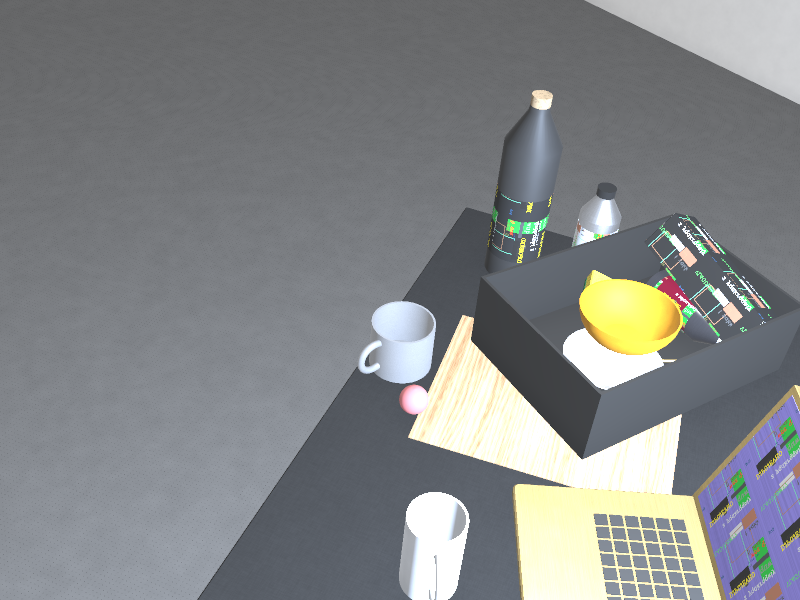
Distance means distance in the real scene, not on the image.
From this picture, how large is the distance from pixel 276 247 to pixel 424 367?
1.779 meters

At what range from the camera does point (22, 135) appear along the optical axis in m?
3.407

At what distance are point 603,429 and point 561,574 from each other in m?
0.211

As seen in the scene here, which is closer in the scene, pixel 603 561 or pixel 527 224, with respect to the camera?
pixel 603 561

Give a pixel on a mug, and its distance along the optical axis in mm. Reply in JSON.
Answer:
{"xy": [396, 354], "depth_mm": 1238}

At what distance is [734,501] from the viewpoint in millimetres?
1052

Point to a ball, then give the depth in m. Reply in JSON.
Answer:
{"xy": [413, 399], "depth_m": 1.200}

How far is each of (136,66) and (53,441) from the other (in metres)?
2.141

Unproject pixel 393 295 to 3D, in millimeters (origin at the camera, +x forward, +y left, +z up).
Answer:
(2826, 20, 14)

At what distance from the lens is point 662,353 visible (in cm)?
135.3

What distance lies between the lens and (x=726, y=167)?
3.591m

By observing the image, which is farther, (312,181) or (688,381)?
(312,181)

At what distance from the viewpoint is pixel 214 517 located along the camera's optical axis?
84.22 inches

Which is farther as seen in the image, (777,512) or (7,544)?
(7,544)

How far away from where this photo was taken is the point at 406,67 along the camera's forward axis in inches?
160.99

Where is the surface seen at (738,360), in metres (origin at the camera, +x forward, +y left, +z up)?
(1.256, -0.469, -0.084)

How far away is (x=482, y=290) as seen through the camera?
4.204 feet

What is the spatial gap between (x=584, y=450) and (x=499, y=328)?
208 millimetres

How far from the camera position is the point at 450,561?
0.962 metres
